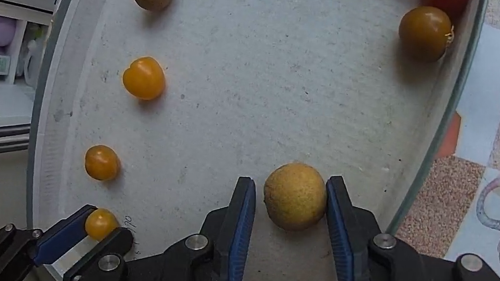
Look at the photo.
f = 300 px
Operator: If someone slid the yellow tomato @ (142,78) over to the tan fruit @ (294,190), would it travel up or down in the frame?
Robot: down
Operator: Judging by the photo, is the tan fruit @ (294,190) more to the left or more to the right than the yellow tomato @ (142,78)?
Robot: right
